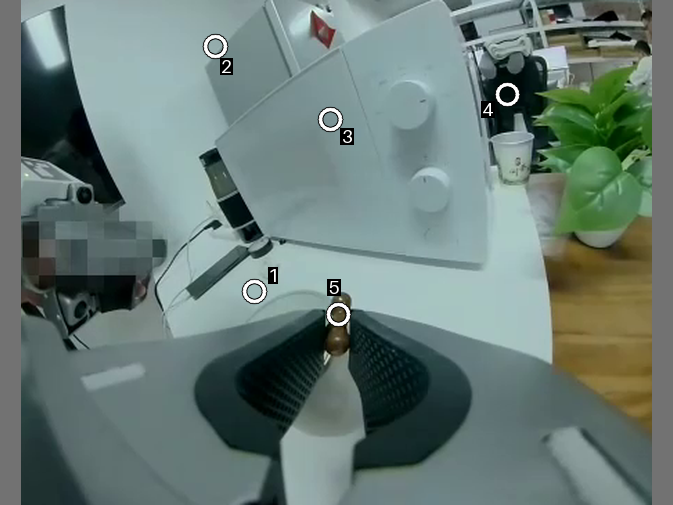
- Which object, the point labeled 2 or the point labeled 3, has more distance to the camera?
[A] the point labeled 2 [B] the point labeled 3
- A
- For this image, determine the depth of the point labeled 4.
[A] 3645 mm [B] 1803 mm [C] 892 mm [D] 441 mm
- C
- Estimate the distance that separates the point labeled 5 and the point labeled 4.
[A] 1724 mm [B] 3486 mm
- A
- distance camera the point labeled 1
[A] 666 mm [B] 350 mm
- B
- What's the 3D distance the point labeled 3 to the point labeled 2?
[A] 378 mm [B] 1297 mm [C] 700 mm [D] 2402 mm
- B
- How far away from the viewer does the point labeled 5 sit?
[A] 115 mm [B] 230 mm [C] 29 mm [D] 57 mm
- A
